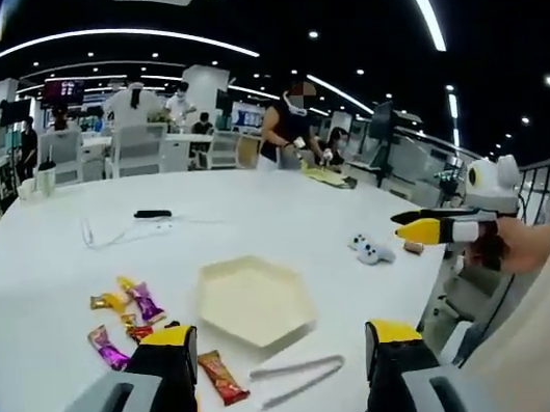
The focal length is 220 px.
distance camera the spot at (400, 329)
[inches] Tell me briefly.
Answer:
The spot at (400, 329) lies at roughly 3.4 inches from the camera.
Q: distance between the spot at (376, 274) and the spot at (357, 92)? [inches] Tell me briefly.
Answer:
Measured in 3D, the distance from the spot at (376, 274) to the spot at (357, 92) is 215.7 inches.
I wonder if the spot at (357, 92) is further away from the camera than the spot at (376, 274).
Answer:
yes
